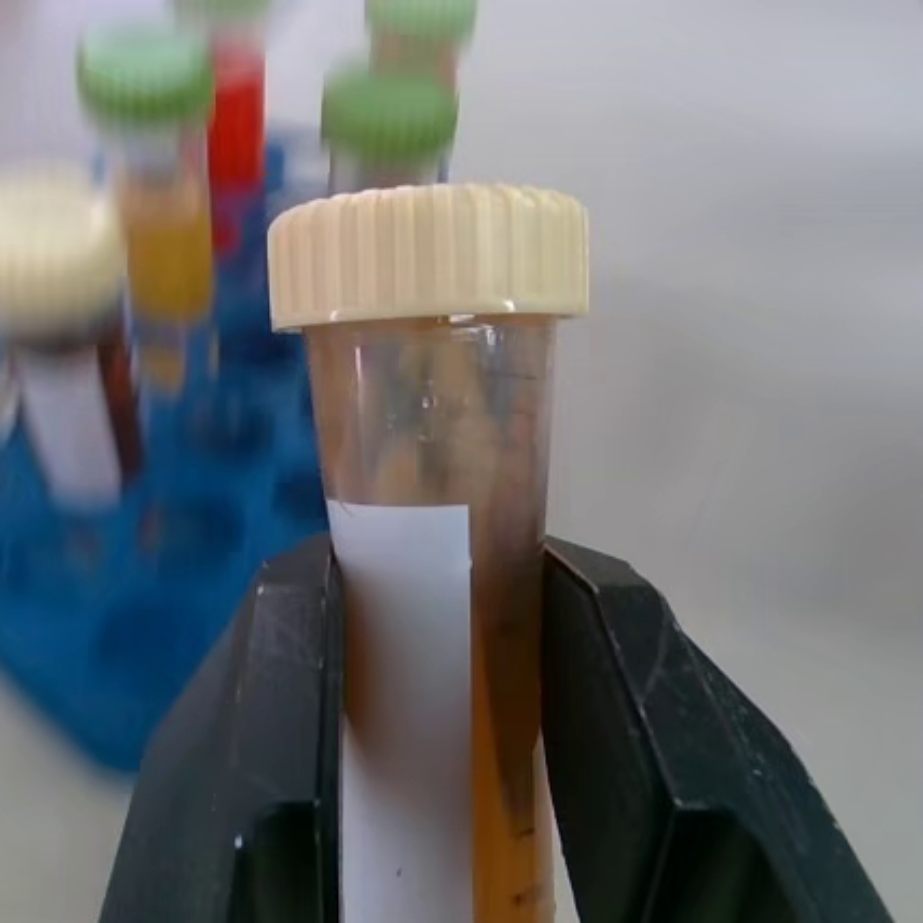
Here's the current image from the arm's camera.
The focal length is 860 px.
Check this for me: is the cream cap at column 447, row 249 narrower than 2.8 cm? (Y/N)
Y
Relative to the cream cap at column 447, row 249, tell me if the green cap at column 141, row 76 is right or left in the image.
left
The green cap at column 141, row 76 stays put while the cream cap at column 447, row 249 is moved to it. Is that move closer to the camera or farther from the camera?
farther
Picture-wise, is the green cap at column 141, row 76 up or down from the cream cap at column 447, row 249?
up
